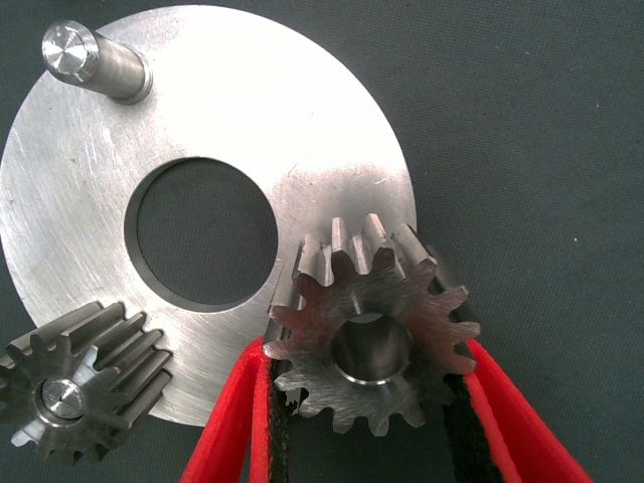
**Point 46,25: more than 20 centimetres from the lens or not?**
no

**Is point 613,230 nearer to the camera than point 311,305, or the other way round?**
point 311,305

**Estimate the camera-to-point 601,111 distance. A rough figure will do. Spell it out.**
twelve centimetres

